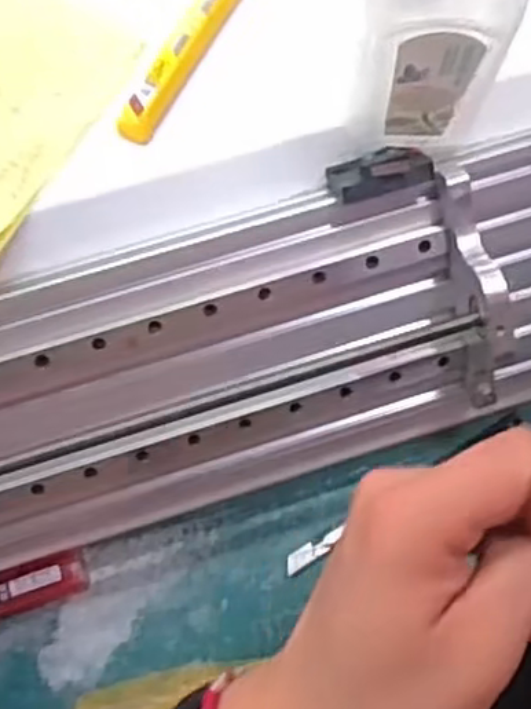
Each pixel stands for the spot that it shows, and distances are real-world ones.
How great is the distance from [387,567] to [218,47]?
10.26 inches

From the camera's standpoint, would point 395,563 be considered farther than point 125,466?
No

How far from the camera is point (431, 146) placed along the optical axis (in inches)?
16.29

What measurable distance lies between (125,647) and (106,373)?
15.1 centimetres

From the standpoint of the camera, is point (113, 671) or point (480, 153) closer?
point (480, 153)

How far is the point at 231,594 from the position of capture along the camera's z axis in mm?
475

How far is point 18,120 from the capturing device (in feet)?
1.386

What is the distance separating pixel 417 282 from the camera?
442 mm

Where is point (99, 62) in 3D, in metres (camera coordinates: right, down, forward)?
(-0.072, -0.127, 0.424)

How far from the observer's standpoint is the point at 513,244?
0.424 meters

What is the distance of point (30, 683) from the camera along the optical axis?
469mm

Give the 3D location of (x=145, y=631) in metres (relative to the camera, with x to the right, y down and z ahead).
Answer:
(-0.062, 0.143, 0.472)

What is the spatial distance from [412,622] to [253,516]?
0.717ft

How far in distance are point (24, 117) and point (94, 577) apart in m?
0.229

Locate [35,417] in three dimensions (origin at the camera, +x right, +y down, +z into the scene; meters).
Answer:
(-0.102, 0.029, 0.421)

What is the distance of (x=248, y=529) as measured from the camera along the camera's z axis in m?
0.484

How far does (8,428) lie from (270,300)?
130 mm

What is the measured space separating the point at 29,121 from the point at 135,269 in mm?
76

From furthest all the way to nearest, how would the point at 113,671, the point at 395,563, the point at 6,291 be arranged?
1. the point at 113,671
2. the point at 6,291
3. the point at 395,563

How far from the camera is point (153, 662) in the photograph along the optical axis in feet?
1.529

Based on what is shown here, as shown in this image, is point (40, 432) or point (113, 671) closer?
point (40, 432)

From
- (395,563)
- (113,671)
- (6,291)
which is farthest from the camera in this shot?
(113,671)

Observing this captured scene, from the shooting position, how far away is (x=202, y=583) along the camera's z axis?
0.478 meters
